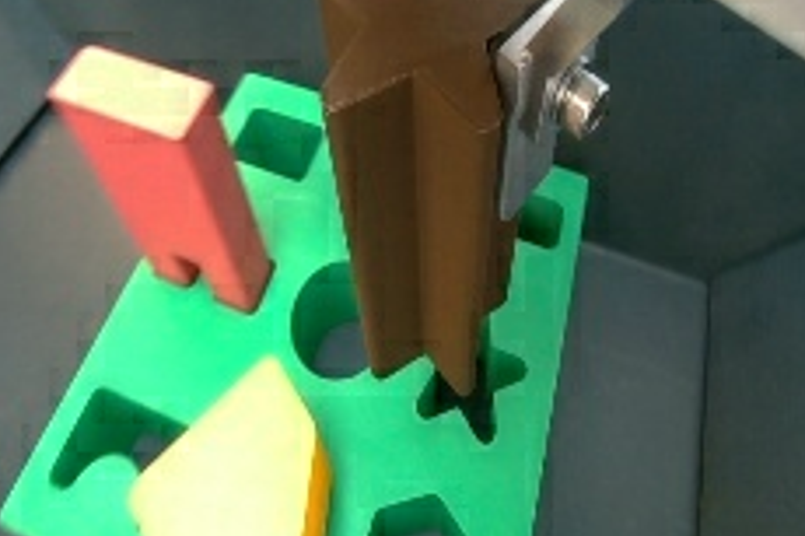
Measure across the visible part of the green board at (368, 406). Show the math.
True span ≈ 22.9 cm
Edge pixels: (105, 323), (539, 460)
Span in the image = √((539 - 105)² + (460 - 323)²) = 455 px
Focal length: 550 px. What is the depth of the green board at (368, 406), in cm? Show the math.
Depth = focal length · true span / span in the image = 550 · 22.9 / 455 = 27.7 cm
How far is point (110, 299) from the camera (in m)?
0.350
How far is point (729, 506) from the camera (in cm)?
27.3
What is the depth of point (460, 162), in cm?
11.4
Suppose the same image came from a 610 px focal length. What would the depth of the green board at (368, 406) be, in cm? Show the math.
Depth = focal length · true span / span in the image = 610 · 22.9 / 455 = 30.7 cm
